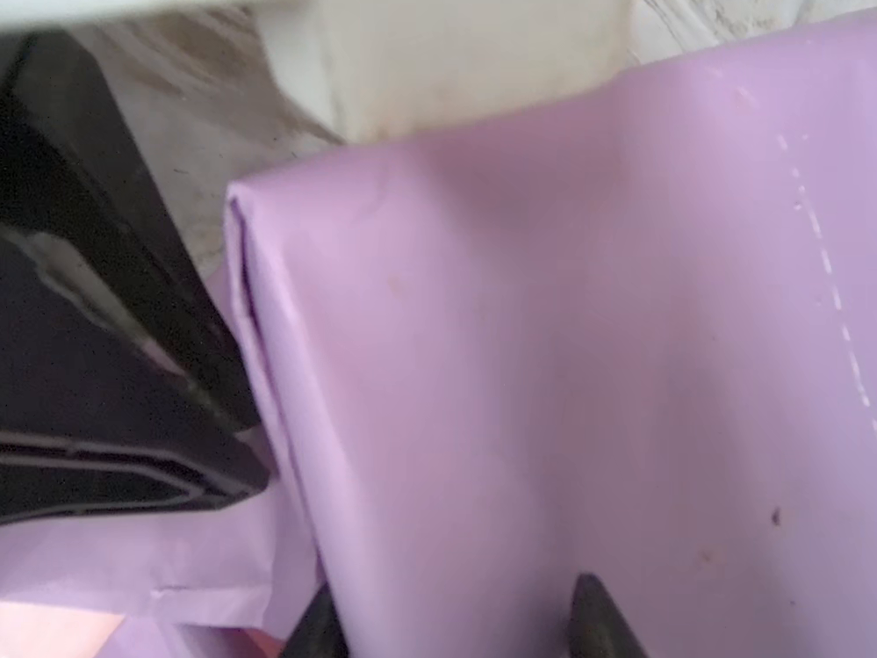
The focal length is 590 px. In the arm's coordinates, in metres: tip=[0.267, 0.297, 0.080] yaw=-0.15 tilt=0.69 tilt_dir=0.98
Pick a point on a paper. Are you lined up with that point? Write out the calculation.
Paper: at (723, 344)
Going straight down, the gripper lands at: (453, 610)
Offset right in the picture ≈ 0.048 m
Offset up in the picture ≈ 0.040 m
Picture right, in the arm's axes = (cos(yaw), sin(yaw)) = (cos(-0.15), sin(-0.15)) = (0.989, -0.149)
Picture up, in the arm's axes = (-sin(yaw), cos(yaw)) = (0.149, 0.989)
Move = offset right × picture right + offset up × picture up = 0.048 × (0.989, -0.149) + 0.040 × (0.149, 0.989) = (0.053, 0.032) m
Target = tip + move = (0.267, 0.297) + (0.053, 0.032) = (0.320, 0.329) m
Distance to move = √(0.053² + 0.032²) = 0.062 m
Lined up (within 0.02 m)? 0.062 ≥ 0.02, so no
